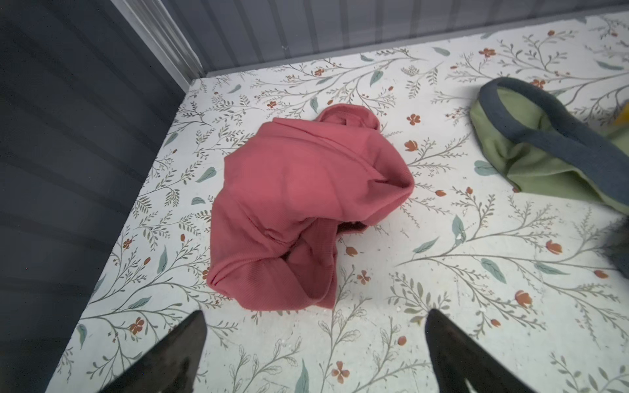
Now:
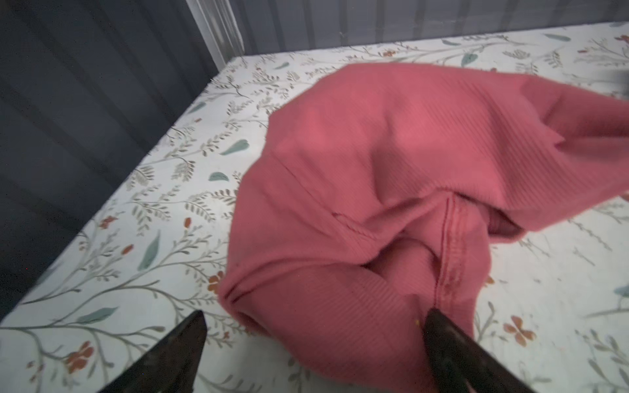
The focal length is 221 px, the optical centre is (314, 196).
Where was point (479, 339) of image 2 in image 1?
[344, 284]
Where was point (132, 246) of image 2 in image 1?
[149, 258]
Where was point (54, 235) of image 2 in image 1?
[92, 256]
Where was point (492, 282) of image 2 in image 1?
[356, 253]
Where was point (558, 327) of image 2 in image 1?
[381, 273]
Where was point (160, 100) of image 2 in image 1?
[140, 135]
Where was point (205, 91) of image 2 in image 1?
[175, 121]
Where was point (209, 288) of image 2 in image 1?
[203, 277]
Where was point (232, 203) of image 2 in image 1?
[209, 221]
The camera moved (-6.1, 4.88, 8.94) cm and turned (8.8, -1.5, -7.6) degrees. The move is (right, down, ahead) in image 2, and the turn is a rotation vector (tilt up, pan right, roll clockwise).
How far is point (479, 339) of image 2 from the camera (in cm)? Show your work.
Same point in image 1: (344, 284)
Lens distortion: small, but non-square pixels can throw off triangulation
Depth ≈ 11.0 cm
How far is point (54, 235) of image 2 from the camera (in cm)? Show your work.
Same point in image 1: (92, 256)
Lens distortion: small
Corrected for the turn = (92, 256) rotated by (-8.8, 1.5, 7.6) degrees = (86, 261)
Disparity in x = 86 - 54 = 32 px
Pixels from centre = 86 - 314 = -228 px
Depth = (focal length * move right - pixels from centre * move ahead) / disparity = (221 * (-6.1) - (-228) * 8.94) / 32 = (-1348.1 - (-2038.32)) / 32 = 690.22 / 32 = 21.6 cm
